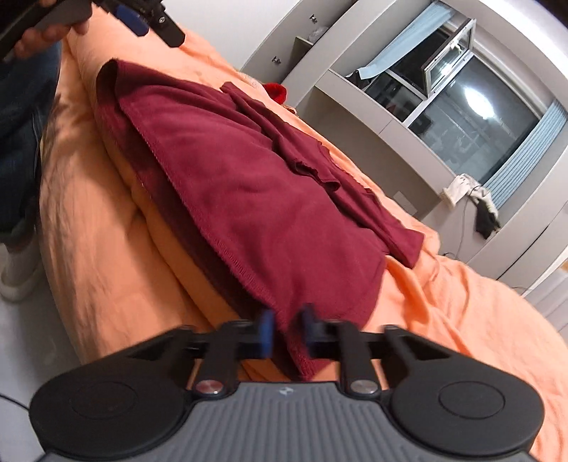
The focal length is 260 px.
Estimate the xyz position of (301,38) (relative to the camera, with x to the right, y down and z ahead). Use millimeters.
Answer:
(114, -1991, 1902)

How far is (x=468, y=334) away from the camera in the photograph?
0.387 meters

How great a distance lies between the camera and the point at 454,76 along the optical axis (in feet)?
6.370

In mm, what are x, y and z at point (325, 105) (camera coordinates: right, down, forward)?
(348, -1399, 2276)

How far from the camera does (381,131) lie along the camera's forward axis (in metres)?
1.810

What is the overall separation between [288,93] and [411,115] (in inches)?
49.88

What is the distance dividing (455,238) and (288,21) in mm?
2332

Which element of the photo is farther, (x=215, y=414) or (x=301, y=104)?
(x=301, y=104)

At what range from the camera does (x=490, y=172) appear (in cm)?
213.4

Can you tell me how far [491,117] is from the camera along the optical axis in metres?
1.965

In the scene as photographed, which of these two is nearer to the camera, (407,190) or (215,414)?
(215,414)

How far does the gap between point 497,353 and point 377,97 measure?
2821 mm

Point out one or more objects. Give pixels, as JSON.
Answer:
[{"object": "shirt", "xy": [249, 185]}]

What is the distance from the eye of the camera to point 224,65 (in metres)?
0.709

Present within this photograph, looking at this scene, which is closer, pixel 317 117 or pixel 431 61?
pixel 431 61

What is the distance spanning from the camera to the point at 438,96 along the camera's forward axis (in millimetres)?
2163

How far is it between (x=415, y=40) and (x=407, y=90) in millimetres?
605

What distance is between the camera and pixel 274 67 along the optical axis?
83.92 inches
